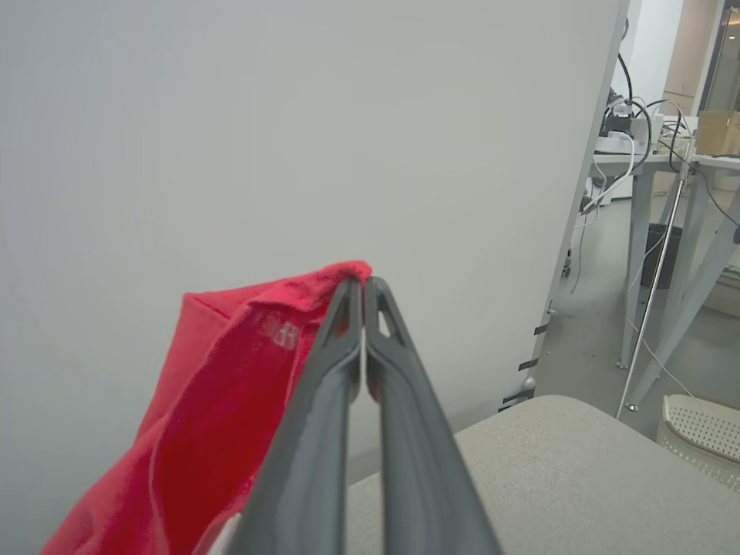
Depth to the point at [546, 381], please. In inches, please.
52.6 in
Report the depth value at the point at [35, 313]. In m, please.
0.385 m
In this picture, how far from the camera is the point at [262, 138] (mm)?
420 mm
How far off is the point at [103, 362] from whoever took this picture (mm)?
444 mm
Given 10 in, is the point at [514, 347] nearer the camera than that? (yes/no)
No
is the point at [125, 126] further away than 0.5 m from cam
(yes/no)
No
